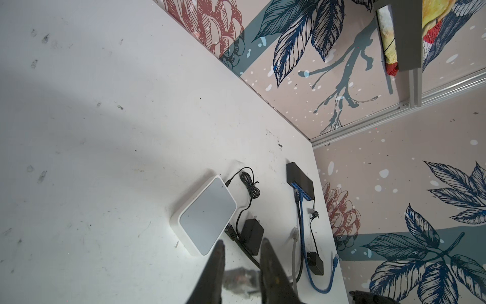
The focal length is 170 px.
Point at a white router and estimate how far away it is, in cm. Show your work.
Pixel: (200, 221)
Edges: (181, 242), (230, 194)
Size in the image = √((230 − 181)² + (242 − 194)²) = 69 px
Real size ≈ 10.4 cm
Distance from the camera = focal length × real size / size in the image = 170 × 10.4 / 69 = 25.6 cm
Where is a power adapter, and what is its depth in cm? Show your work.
Pixel: (252, 232)
Edges: (240, 233), (262, 239)
Size in the image = √((262 − 240)² + (239 − 233)²) = 23 px
Real size ≈ 4.2 cm
Distance from the camera = focal length × real size / size in the image = 170 × 4.2 / 23 = 31.0 cm
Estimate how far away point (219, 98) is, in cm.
41.3
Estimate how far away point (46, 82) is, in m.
0.188
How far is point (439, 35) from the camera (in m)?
0.482
